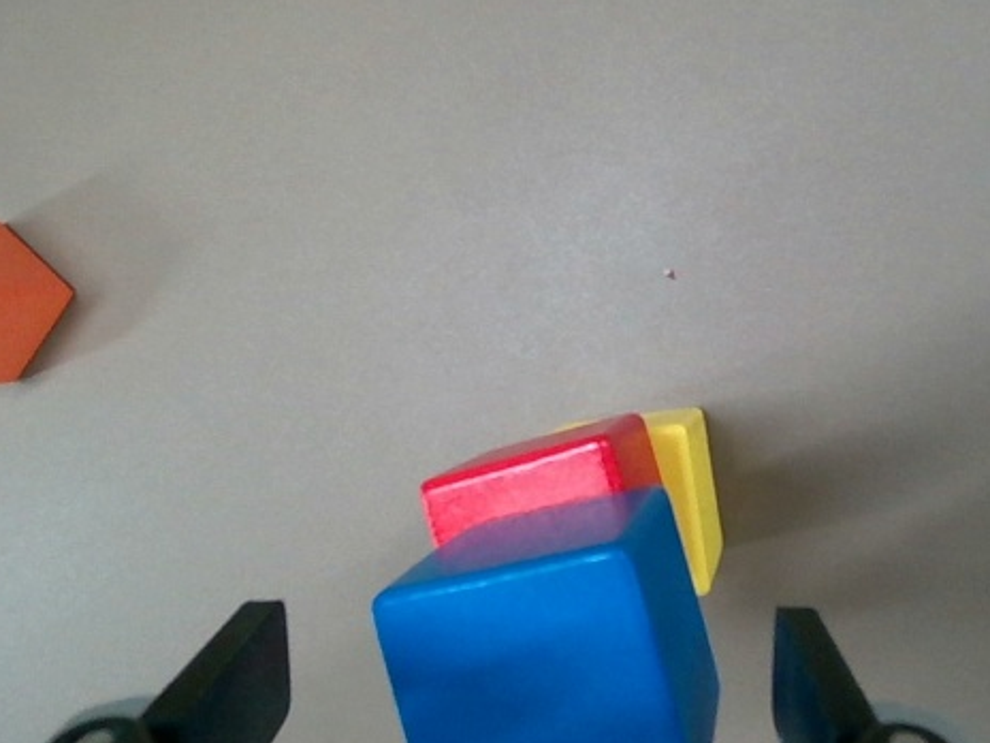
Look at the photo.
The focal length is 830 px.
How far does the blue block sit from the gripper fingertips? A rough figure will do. about 24 millimeters
